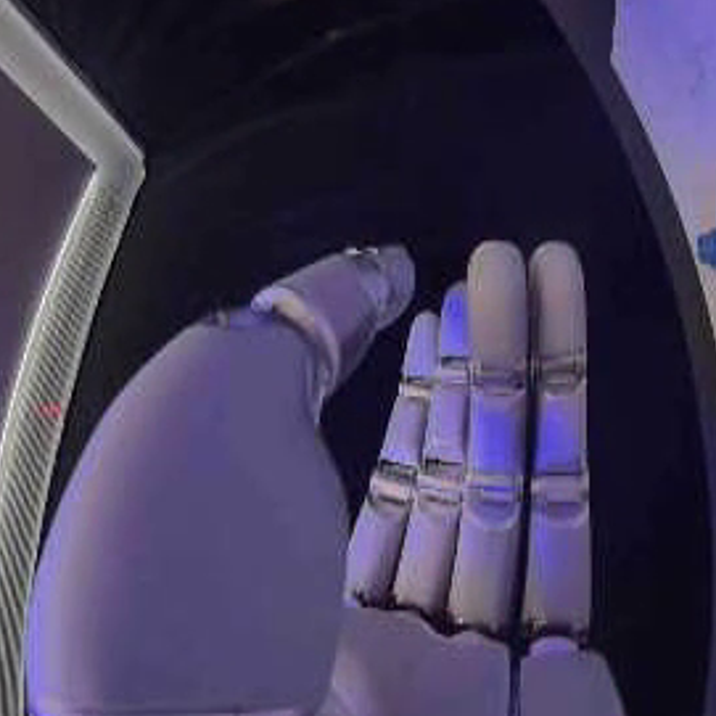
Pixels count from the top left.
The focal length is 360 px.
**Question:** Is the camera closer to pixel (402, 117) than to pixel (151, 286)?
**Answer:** Yes.

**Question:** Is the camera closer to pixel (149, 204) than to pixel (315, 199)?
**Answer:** No.

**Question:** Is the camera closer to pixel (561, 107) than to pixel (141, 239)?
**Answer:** Yes.

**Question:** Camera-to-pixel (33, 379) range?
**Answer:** 102.8cm.

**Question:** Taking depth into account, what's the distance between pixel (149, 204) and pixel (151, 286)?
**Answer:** 44.5cm.

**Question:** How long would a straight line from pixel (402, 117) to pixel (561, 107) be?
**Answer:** 39.9cm.

